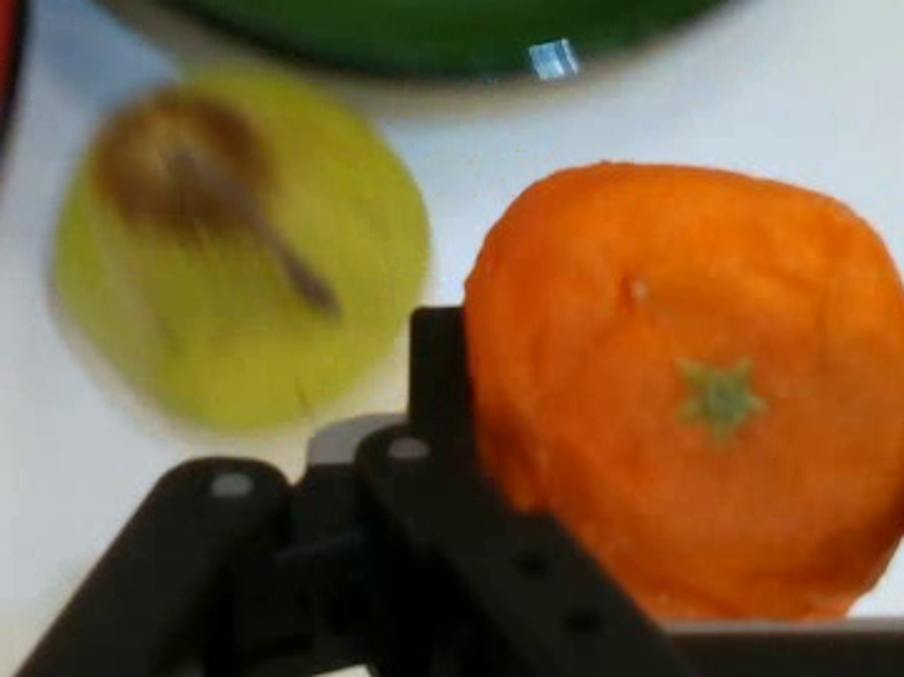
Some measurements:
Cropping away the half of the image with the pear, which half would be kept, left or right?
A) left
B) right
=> B
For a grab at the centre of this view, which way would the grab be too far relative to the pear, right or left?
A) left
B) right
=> B
